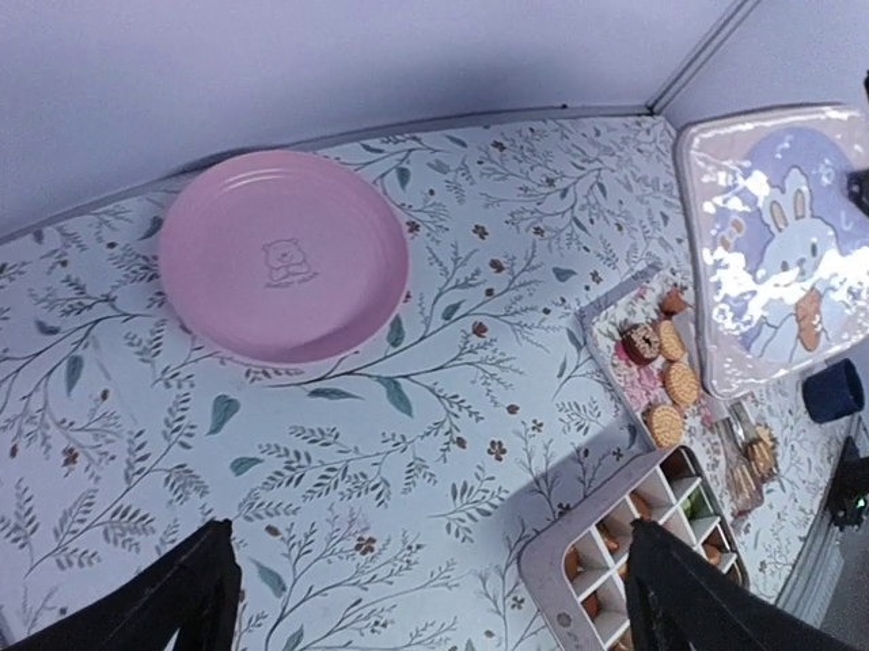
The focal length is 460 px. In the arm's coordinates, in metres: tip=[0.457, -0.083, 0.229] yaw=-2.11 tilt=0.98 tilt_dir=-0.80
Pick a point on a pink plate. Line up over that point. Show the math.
Pink plate: pixel (285, 250)
Spot straight below the gripper: (316, 543)
Gap right in the image ≈ -0.046 m
Gap up in the image ≈ 0.219 m
Image right, in the arm's axes = (cos(yaw), sin(yaw)) = (cos(-2.11), sin(-2.11)) = (-0.513, -0.858)
Image up, in the arm's axes = (-sin(yaw), cos(yaw)) = (0.858, -0.513)
Move = gap right * image right + gap up * image up = -0.046 * (-0.513, -0.858) + 0.219 * (0.858, -0.513) = (0.211, -0.073) m
Target = tip + move = (0.457, -0.083) + (0.211, -0.073) = (0.668, -0.156) m
Length of the move = sqrt(0.211^2 + (-0.073)^2) = 0.223 m
Lined up to begin with (within 0.02 m)? 0.223 >= 0.02, so no
